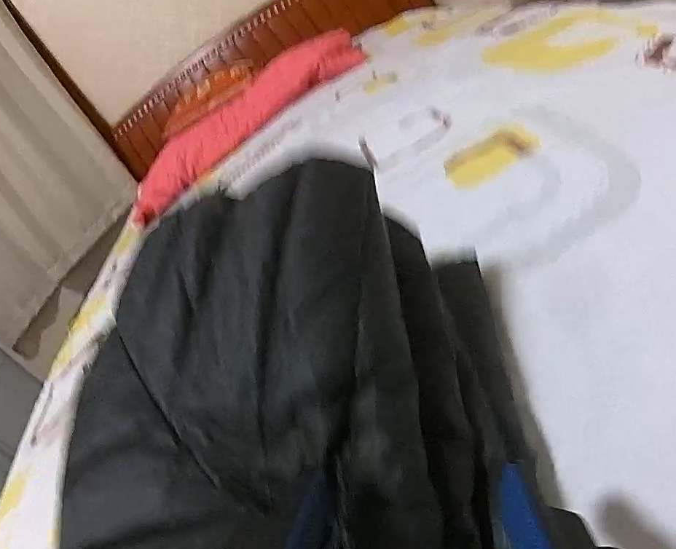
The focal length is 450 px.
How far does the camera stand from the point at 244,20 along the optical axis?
5.153ft

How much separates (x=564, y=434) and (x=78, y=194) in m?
2.111

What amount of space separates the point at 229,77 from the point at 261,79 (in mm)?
139

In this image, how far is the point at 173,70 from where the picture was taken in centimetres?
164.5

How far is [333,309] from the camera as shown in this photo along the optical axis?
164 mm

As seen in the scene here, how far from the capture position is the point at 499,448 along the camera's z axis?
15.6 cm

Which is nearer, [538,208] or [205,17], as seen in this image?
[538,208]

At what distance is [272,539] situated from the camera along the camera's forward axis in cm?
7.6

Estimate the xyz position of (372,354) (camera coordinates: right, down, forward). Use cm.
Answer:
(1.2, 2.8, 15.3)

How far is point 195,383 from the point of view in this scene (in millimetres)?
175

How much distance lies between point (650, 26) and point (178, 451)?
65.5 cm

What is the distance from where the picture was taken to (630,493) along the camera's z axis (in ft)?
0.416

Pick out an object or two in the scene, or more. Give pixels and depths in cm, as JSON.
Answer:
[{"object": "jacket", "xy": [262, 329], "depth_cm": 17.0}]

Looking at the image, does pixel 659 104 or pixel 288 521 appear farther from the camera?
pixel 659 104

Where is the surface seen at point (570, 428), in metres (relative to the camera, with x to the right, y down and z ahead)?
(0.098, 0.063, 0.163)

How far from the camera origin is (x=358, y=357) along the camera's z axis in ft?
0.500

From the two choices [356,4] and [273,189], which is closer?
[273,189]

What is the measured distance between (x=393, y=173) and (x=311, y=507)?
402mm
